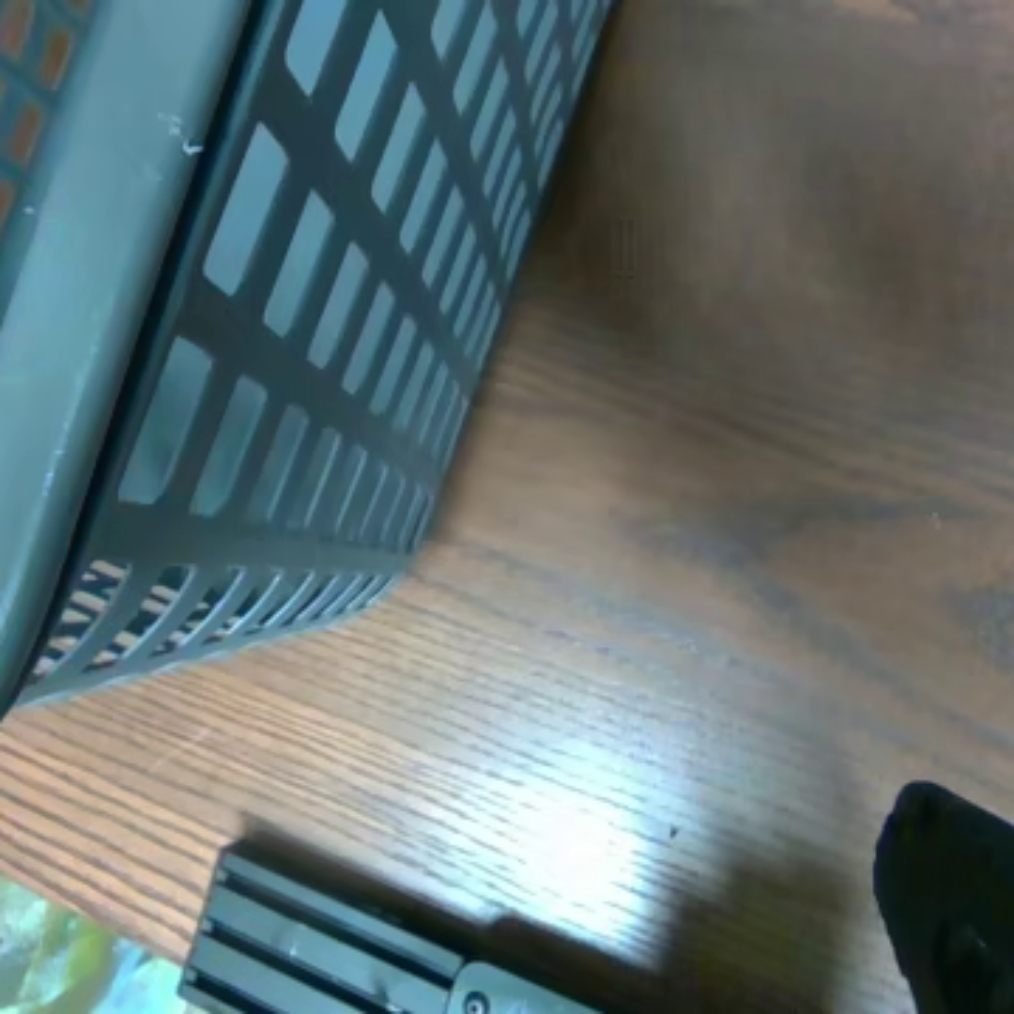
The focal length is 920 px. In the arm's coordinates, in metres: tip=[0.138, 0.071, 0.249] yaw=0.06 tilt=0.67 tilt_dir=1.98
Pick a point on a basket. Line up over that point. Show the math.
Basket: at (74, 249)
Going straight down, the gripper lands at: (609, 715)
Gap right in the picture: about -0.038 m
Gap up in the picture: about 0.063 m
Picture right, in the arm's axes = (cos(yaw), sin(yaw)) = (cos(0.06), sin(0.06)) = (0.998, 0.060)
Picture up, in the arm's axes = (-sin(yaw), cos(yaw)) = (-0.060, 0.998)
Move = gap right * picture right + gap up * picture up = -0.038 * (0.998, 0.060) + 0.063 * (-0.060, 0.998) = (-0.042, 0.061) m
Goal = tip + move = (0.138, 0.071) + (-0.042, 0.061) = (0.096, 0.132) m
Distance to move = sqrt((-0.042)^2 + 0.061^2) = 0.074 m
Lined up before moving (within 0.02 m)? 0.074 >= 0.02, so no
